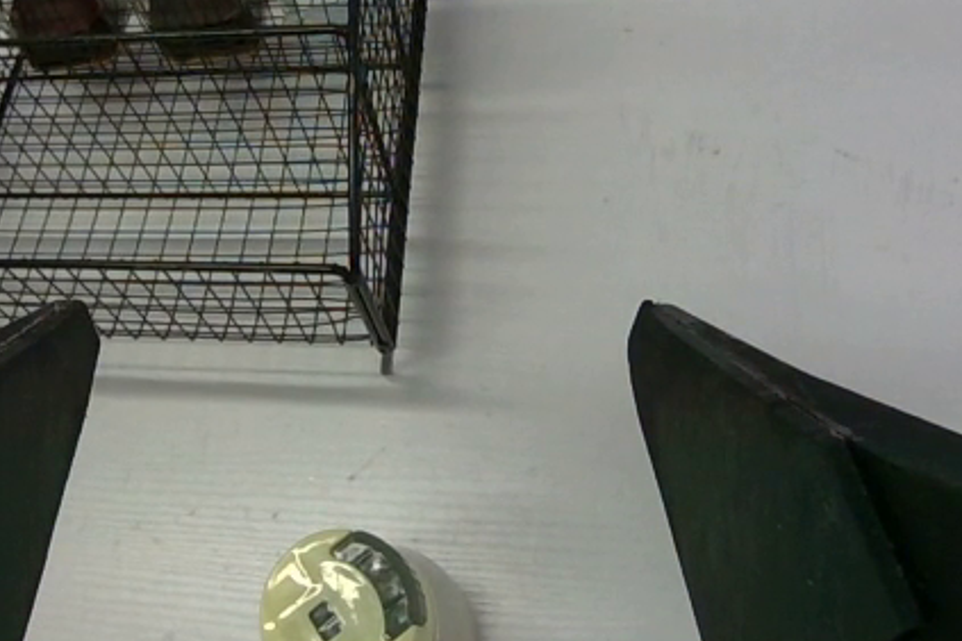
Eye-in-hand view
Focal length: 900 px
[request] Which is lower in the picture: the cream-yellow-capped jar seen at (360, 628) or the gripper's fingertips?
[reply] The cream-yellow-capped jar seen at (360, 628) is lower in the picture.
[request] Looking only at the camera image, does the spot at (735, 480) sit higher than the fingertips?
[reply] No.
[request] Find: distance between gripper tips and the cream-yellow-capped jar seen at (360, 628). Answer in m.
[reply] Close to 0.142 meters.
